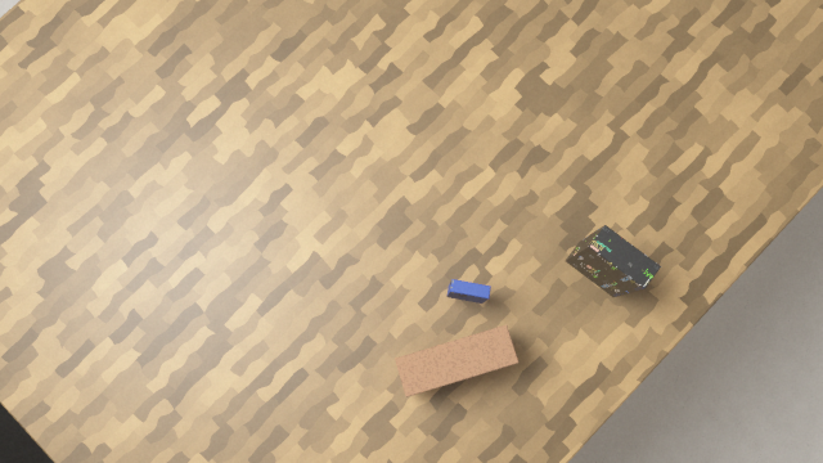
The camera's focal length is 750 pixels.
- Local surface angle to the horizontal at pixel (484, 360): 0 degrees
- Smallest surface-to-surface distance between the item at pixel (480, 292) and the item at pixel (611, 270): 0.095 meters
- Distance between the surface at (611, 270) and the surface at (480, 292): 0.128 meters
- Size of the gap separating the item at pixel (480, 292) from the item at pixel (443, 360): 0.029 meters
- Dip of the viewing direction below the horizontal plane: 81 degrees
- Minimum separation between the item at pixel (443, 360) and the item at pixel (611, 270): 0.104 meters
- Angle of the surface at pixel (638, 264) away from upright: 90 degrees
